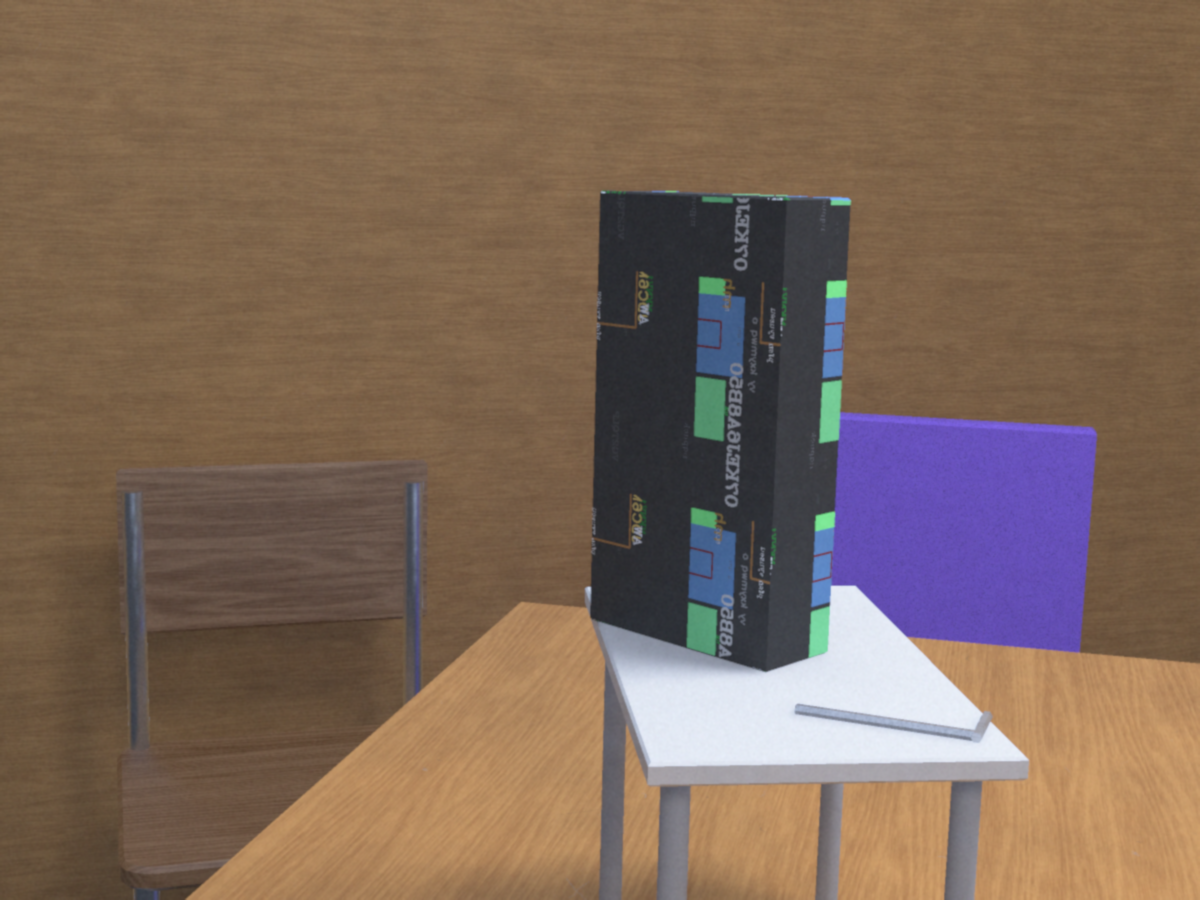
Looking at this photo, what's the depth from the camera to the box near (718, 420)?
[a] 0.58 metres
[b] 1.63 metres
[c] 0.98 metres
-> a
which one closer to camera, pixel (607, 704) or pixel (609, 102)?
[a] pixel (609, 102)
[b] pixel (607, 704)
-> b
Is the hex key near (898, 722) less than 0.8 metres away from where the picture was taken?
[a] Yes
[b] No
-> a
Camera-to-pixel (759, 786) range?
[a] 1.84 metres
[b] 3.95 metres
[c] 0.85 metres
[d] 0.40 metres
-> c
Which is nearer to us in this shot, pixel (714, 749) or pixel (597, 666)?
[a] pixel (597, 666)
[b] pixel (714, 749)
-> b
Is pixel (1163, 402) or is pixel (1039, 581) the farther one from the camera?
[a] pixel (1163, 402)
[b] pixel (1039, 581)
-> a
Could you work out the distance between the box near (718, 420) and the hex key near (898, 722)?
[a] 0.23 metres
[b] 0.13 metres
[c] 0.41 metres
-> b
